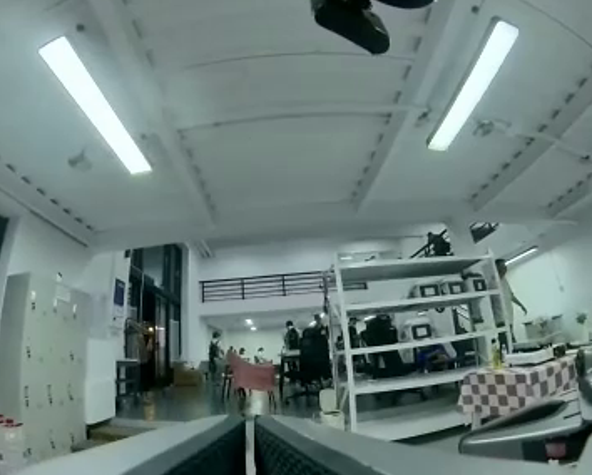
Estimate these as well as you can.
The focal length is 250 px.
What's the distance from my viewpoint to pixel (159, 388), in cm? 408 cm
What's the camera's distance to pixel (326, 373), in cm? 356 cm
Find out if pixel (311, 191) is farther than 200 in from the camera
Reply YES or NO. NO
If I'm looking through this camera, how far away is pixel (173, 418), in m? 2.42 m
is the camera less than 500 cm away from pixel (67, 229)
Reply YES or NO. YES
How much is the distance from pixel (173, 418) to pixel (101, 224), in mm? 2929 mm
